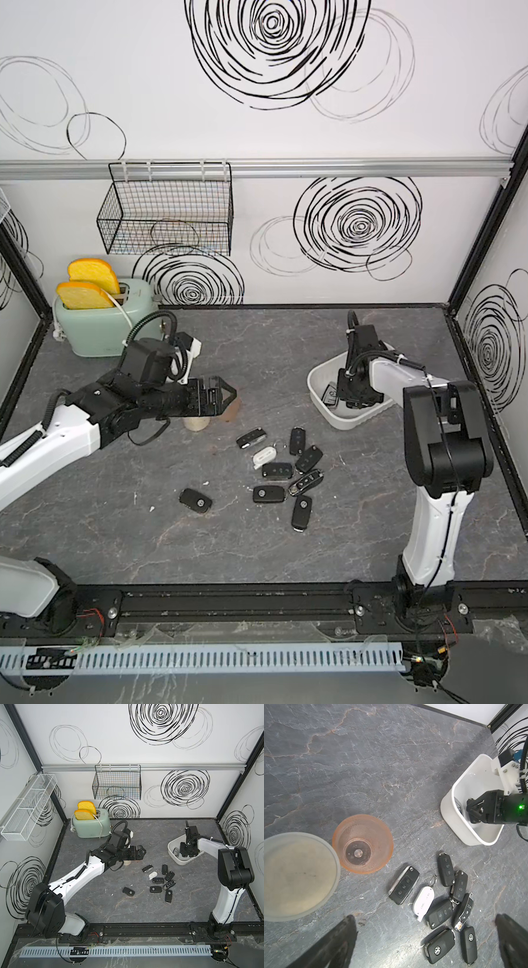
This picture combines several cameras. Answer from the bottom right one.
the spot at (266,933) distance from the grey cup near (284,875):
14.1 centimeters
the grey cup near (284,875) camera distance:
13.4 centimeters
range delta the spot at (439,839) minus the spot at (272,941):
11.9 centimeters
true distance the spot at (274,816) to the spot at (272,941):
15.4 centimeters
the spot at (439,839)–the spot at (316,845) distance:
25.8 centimeters
